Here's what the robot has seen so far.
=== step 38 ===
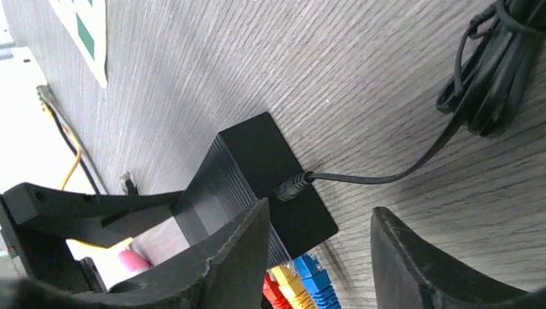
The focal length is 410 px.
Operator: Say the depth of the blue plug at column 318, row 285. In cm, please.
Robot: 19
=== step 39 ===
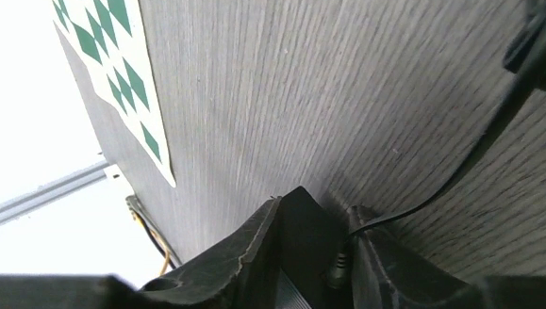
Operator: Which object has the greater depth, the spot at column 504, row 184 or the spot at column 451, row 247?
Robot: spot at column 451, row 247
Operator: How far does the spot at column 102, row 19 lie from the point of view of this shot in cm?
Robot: 34
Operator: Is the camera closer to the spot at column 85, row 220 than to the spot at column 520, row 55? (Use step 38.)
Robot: No.
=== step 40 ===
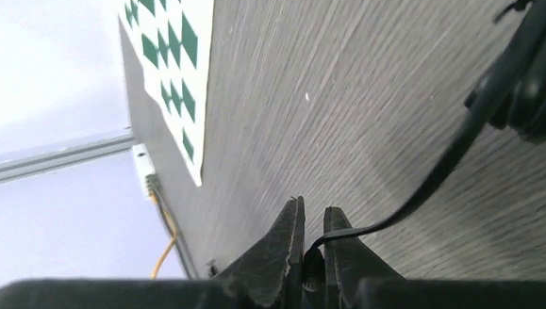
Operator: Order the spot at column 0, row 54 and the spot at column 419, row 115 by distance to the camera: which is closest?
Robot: spot at column 419, row 115
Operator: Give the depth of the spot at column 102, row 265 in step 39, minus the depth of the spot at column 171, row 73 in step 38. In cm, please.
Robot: 56
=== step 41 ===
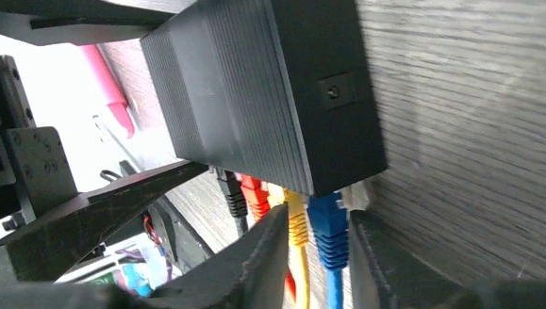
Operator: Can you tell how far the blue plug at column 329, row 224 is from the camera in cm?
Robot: 13
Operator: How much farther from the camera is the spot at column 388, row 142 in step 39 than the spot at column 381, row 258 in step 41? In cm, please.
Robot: 3
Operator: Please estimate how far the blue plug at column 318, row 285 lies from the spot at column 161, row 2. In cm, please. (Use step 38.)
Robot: 18
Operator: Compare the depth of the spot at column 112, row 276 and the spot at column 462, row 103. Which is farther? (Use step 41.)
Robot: spot at column 112, row 276
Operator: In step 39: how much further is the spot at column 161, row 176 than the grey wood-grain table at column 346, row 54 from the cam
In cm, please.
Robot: 33
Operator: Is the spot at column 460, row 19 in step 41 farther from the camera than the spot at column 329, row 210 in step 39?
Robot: No.
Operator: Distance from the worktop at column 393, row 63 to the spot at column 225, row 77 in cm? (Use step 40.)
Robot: 18
